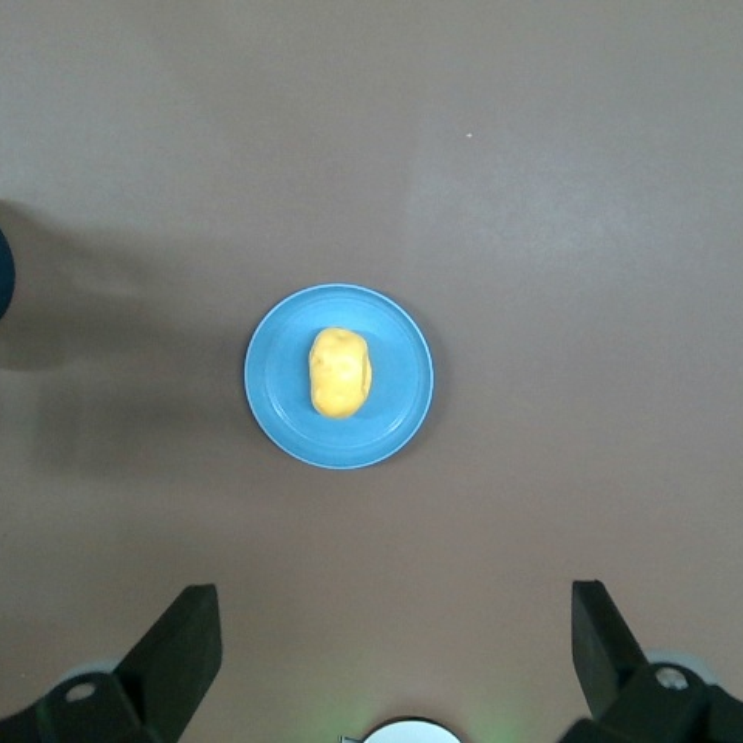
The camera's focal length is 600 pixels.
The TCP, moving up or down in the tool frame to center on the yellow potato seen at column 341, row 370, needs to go 0.5 inches up.
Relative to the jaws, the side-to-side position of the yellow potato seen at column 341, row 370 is 3.1 inches left.
